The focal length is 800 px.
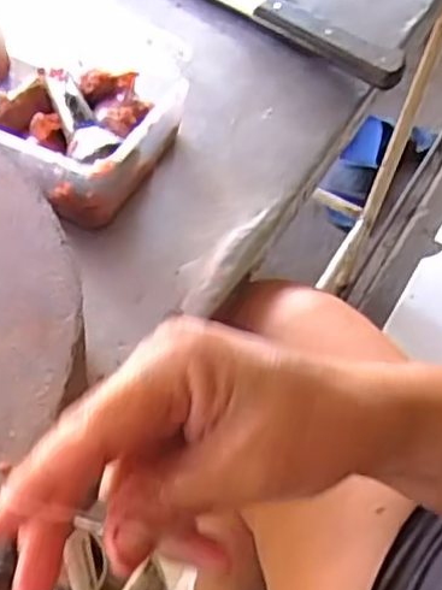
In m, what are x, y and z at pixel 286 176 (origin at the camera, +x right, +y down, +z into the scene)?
(0.050, -0.092, 0.629)

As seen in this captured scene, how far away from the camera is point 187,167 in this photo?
24.82 inches

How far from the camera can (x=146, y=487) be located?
0.840 ft

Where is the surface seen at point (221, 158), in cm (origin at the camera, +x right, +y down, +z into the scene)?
(0.0, -10.8, 64.0)

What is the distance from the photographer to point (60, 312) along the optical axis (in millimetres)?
429

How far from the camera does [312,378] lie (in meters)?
0.27

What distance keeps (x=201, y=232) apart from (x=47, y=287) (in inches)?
7.85

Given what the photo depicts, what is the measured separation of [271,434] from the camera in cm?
26.9

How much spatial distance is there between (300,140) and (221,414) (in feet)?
1.36

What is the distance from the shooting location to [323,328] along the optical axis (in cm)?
58.2

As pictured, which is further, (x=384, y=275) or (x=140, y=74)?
(x=384, y=275)

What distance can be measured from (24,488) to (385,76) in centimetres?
51.8

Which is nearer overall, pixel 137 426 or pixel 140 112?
pixel 137 426

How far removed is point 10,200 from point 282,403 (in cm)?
26.9

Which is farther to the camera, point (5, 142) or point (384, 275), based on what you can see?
point (384, 275)

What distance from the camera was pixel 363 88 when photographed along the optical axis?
0.68 m

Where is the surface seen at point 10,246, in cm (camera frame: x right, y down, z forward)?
(-11.9, -2.8, 44.8)

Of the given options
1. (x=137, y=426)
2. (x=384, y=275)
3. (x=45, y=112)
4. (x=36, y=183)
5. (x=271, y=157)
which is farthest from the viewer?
(x=384, y=275)

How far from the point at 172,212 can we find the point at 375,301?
921mm

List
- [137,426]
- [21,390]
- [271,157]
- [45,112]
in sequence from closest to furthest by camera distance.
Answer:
1. [137,426]
2. [21,390]
3. [45,112]
4. [271,157]

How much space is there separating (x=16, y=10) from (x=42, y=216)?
0.26 meters

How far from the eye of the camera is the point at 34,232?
1.512ft

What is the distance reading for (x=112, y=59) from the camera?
2.043 ft
